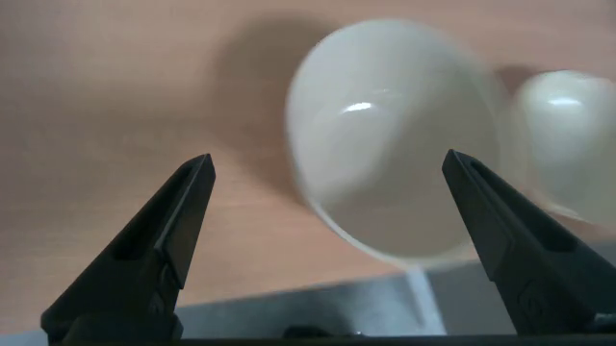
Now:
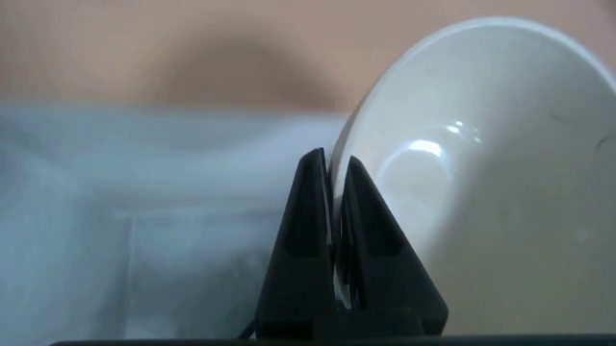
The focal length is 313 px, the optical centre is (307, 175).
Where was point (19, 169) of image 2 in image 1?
out of view
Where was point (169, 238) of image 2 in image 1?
out of view
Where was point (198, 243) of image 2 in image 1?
out of view
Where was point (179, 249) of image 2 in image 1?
out of view
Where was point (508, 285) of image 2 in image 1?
out of view
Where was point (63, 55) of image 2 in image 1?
out of view
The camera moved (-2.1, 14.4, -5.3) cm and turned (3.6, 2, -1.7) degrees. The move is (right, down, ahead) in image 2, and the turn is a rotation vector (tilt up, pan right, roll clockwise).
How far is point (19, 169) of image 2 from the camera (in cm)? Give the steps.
Same point in image 1: out of view, so can't triangulate
Depth by eye ≈ 28.9 cm
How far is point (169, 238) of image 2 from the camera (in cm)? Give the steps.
Same point in image 1: out of view, so can't triangulate
Depth by eye ≈ 28.3 cm
